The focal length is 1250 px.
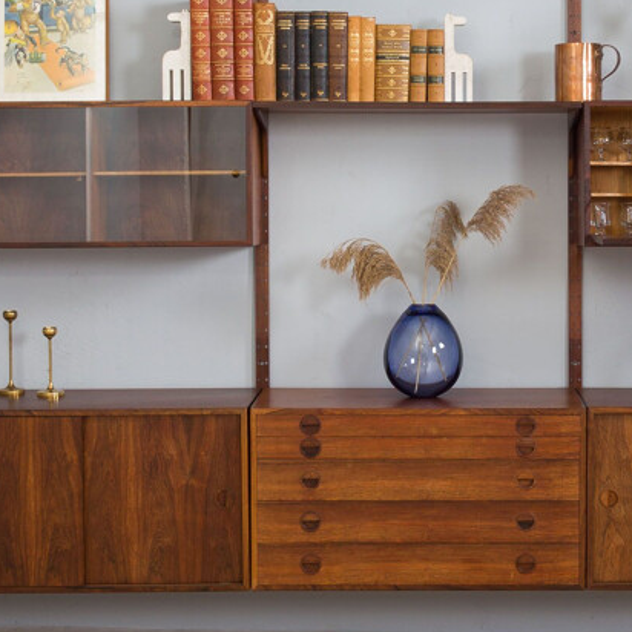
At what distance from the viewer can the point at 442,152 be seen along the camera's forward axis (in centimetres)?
375

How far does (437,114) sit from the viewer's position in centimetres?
371

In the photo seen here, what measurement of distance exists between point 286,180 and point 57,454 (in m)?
1.04

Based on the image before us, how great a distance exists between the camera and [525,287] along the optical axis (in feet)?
12.3

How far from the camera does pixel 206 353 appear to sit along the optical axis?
152 inches

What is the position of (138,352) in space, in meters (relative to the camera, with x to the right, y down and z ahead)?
(-0.54, 0.11, 3.87)

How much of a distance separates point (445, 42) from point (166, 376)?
1.32 metres

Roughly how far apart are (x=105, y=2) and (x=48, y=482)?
1.41m

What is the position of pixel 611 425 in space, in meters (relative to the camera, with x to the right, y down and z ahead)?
(0.81, 0.30, 3.39)

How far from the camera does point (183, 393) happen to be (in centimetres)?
378

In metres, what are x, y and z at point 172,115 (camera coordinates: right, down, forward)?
(-0.40, -0.57, 3.54)

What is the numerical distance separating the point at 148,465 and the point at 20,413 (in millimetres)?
375

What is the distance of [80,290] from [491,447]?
135 cm

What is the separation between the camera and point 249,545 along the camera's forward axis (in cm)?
350

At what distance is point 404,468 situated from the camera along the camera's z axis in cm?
343

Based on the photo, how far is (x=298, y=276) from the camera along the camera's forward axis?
3.81 meters

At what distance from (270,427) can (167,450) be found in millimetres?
289

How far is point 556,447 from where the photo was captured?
11.2ft
